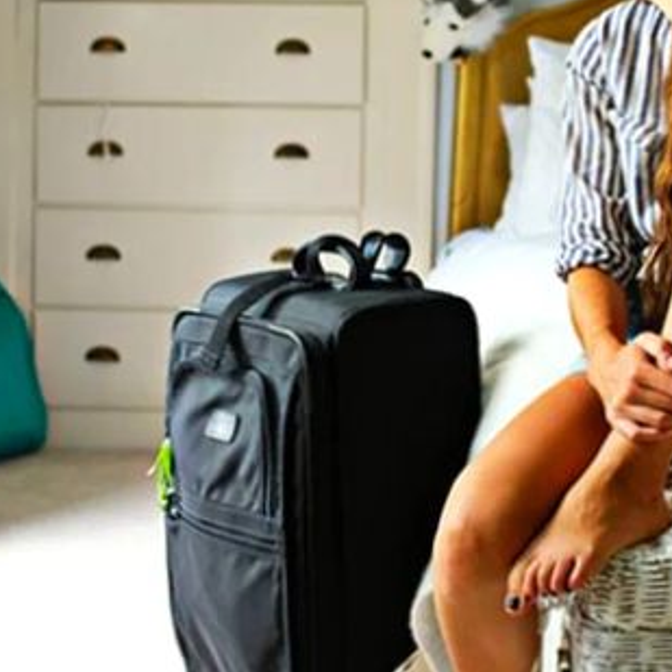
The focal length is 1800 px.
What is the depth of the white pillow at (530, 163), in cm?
372.3
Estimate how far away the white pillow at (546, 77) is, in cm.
382.0
